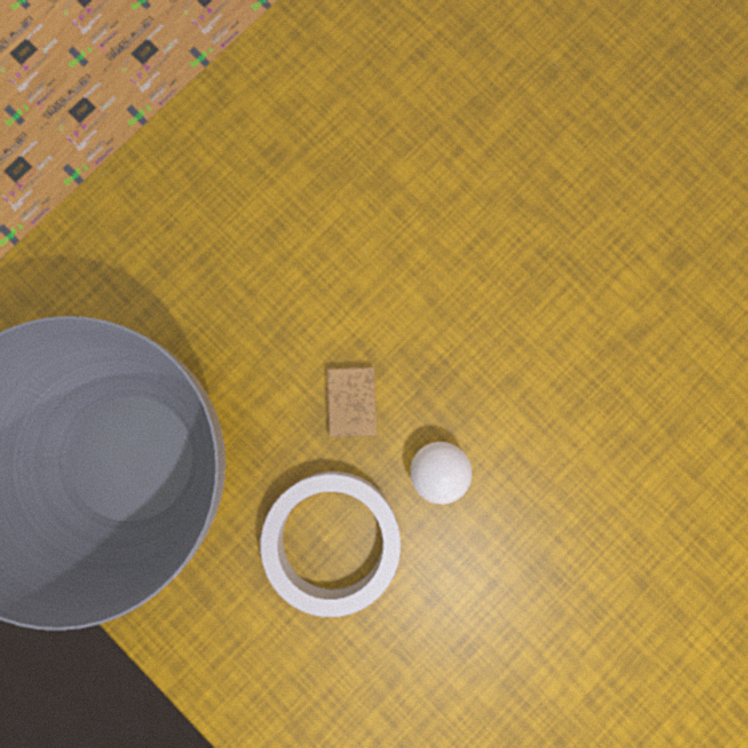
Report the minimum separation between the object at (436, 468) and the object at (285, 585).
Around 2.3 centimeters.

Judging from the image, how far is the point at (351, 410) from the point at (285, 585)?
Around 13.3 centimeters.

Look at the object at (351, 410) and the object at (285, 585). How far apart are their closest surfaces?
Around 2.7 centimeters.

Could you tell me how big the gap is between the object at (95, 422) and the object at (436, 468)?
Around 12.9 centimeters.

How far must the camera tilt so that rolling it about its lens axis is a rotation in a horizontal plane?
Around 4°.

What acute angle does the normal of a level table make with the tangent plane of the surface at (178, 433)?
Around 89°.

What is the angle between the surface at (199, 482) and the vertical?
Around 41°.

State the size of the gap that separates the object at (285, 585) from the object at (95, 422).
Around 4.0 centimeters.

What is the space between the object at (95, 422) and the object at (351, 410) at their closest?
Around 7.9 centimeters.

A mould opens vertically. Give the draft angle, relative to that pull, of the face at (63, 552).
Around 33°.

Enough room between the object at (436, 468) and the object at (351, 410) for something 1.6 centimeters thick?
Yes.

